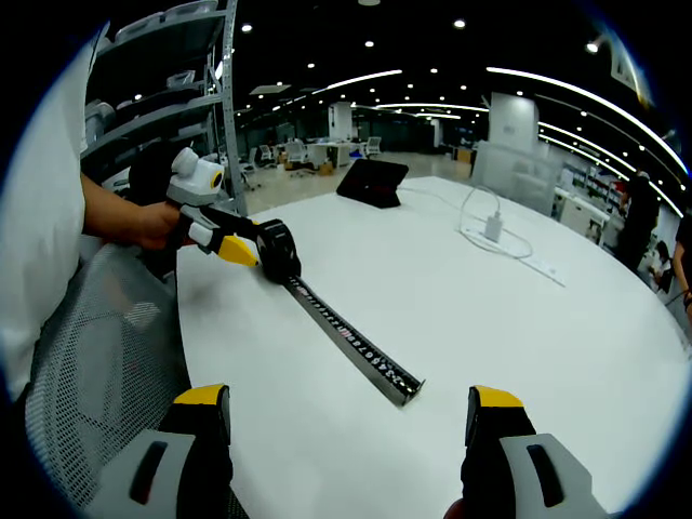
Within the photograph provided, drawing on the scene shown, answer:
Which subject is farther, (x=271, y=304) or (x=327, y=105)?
(x=327, y=105)

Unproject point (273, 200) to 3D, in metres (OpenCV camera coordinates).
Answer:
(-1.091, -1.059, 3.028)

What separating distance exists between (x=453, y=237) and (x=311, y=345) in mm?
363

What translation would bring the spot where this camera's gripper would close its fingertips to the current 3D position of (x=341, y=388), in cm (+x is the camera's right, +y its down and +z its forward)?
(-1.2, 4.6, 7.3)

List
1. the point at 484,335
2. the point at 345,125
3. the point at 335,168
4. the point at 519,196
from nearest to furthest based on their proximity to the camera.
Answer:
1. the point at 484,335
2. the point at 519,196
3. the point at 335,168
4. the point at 345,125

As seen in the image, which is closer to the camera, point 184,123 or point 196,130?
point 184,123

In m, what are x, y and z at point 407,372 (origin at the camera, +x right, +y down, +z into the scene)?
(0.055, 0.094, 0.201)

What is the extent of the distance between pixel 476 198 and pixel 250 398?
829 millimetres

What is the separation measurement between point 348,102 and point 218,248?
633.5 cm

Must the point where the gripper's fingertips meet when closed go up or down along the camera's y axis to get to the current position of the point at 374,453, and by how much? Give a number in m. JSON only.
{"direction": "down", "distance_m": 0.085}

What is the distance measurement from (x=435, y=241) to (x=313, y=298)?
0.881ft

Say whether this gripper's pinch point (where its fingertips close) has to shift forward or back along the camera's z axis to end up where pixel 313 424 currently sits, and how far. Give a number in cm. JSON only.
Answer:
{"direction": "forward", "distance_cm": 4.2}

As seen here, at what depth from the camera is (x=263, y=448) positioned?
0.474ft

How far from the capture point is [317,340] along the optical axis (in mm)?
249

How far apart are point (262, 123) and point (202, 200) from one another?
20.044 feet

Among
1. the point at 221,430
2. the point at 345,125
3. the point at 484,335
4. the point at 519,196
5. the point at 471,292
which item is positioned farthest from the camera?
the point at 345,125

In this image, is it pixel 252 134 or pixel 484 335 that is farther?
pixel 252 134

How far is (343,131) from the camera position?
4.97 meters

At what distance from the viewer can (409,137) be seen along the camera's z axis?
5.17 metres

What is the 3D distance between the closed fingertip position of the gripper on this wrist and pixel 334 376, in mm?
95

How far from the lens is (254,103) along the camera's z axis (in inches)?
165.96

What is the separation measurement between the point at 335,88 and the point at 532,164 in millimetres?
5766

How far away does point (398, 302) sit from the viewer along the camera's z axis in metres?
0.29

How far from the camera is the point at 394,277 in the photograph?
0.34m

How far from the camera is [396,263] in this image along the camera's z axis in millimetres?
368

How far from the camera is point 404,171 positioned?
0.59m

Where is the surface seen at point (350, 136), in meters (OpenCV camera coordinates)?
(0.037, -3.425, 4.954)
